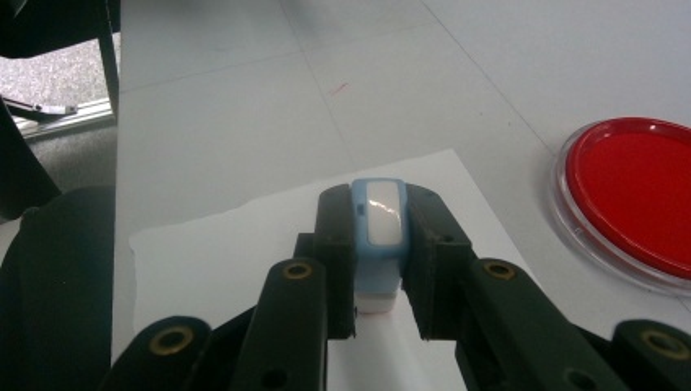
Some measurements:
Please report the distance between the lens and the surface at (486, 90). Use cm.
19.2
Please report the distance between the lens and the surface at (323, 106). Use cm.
18.8
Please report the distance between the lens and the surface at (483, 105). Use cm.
18.6
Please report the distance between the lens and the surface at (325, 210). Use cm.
8.8
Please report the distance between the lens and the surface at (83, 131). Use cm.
114.8
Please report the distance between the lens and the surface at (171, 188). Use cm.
16.2
